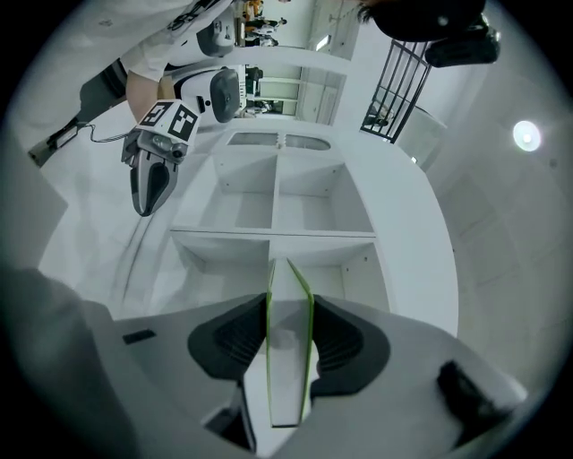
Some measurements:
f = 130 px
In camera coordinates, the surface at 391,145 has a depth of 167.6 cm.
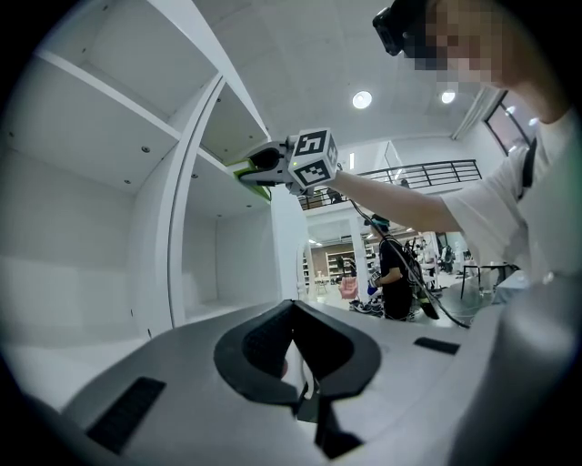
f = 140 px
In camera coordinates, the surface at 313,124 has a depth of 339.9 cm.
